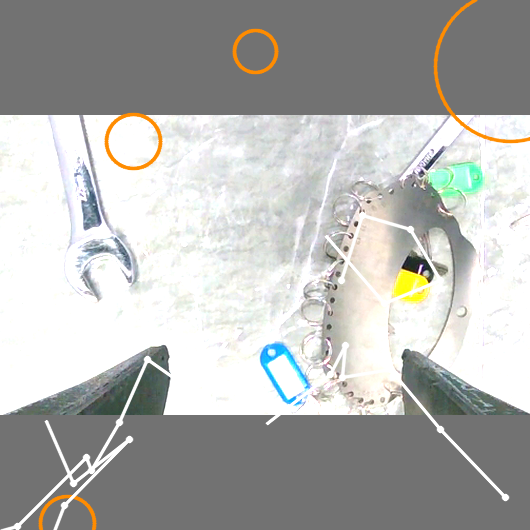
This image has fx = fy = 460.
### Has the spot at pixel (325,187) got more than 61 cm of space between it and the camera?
No

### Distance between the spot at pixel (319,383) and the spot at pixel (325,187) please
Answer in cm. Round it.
14 cm

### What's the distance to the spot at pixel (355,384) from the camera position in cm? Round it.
33 cm

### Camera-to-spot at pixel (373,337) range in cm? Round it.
33 cm

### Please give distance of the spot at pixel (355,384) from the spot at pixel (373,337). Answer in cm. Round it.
4 cm

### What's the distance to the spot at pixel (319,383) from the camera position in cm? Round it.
33 cm

